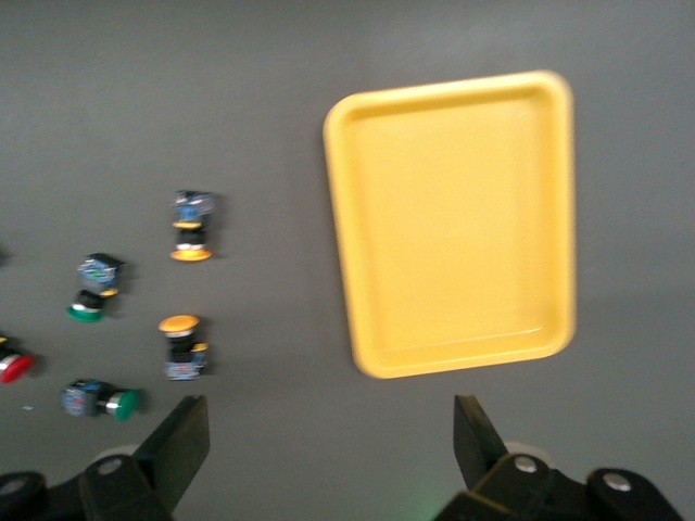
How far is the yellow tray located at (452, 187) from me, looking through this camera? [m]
0.494
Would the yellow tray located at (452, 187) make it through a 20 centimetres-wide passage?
no
